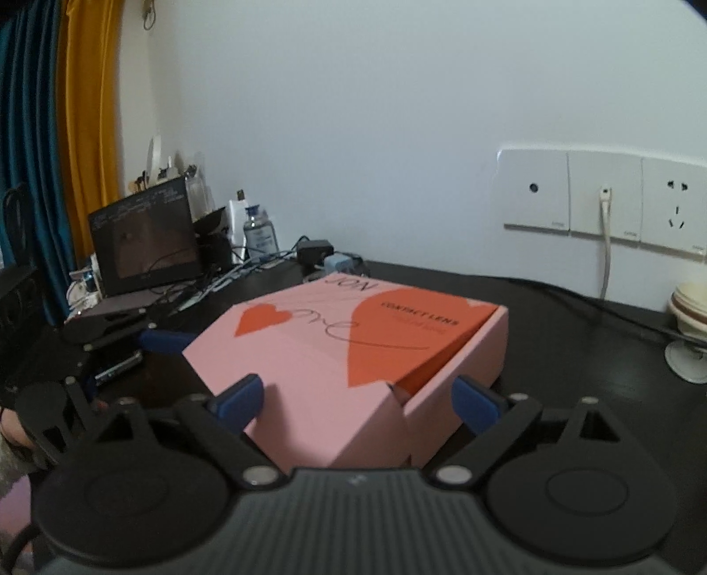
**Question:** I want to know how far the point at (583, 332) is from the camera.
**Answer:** about 25.0 centimeters

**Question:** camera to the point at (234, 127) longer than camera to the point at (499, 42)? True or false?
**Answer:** true

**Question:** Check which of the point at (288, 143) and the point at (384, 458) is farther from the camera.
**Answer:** the point at (288, 143)

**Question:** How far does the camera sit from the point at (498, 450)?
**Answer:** about 6.2 centimeters

